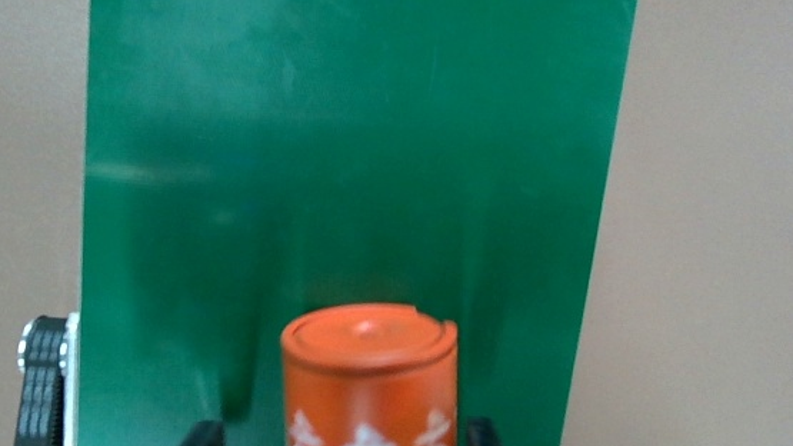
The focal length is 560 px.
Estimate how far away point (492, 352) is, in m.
0.170
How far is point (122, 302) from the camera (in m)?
0.153
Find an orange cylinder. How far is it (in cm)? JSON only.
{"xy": [370, 435], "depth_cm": 12.8}
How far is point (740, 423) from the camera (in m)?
0.277
